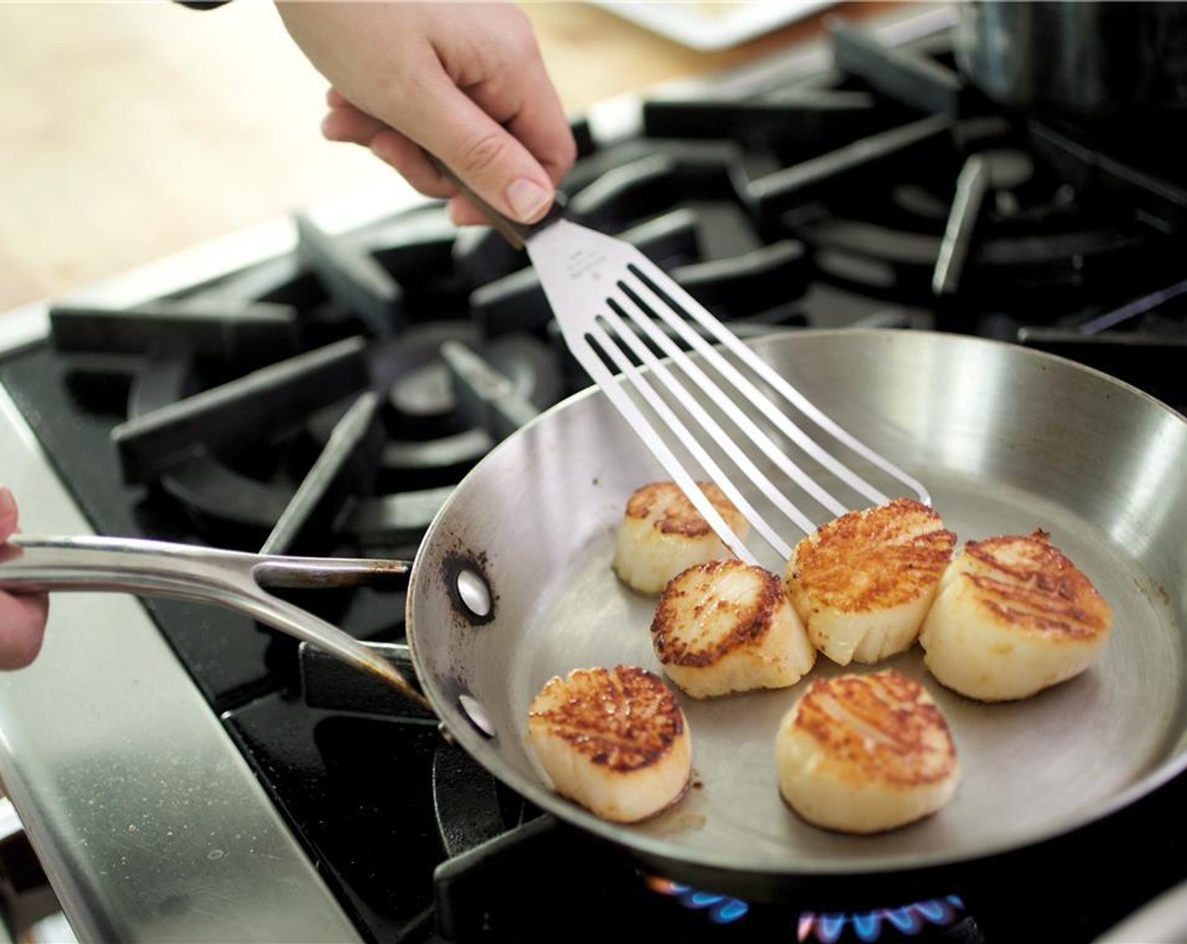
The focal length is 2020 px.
Q: What's nearer the camera in this picture, the slotted fish spatula or the seared scallop @ x=1014, y=619?
A: the seared scallop
Q: Does the seared scallop @ x=1014, y=619 measure less than 0.8 in from side to side?
A: no
